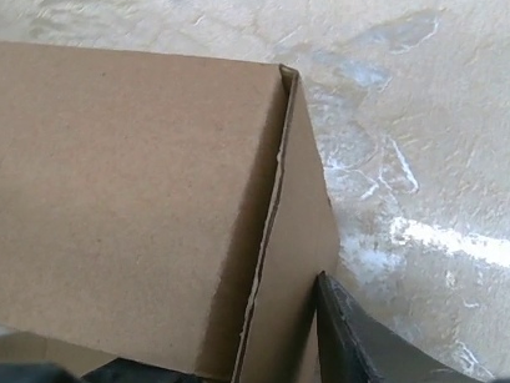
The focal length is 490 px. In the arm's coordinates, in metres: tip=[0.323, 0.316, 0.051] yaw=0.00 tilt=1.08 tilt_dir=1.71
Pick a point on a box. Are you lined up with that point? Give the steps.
Box: at (121, 203)
Spot straight below the gripper: (278, 286)
Offset right in the picture ~ -0.012 m
Offset up in the picture ~ 0.011 m
Picture right, in the arm's axes = (cos(yaw), sin(yaw)) = (cos(0.00), sin(0.00)) = (1.000, 0.000)
Picture up, in the arm's axes = (-sin(yaw), cos(yaw)) = (0.000, 1.000)
Move = offset right * picture right + offset up * picture up = -0.012 * (1.000, 0.000) + 0.011 * (0.000, 1.000) = (-0.012, 0.011) m
New position = tip + move = (0.323, 0.316) + (-0.012, 0.011) = (0.311, 0.327) m
Length of the move = sqrt((-0.012)**2 + 0.011**2) = 0.016 m
Lined up (within 0.02 m)? 0.016 < 0.02, so yes
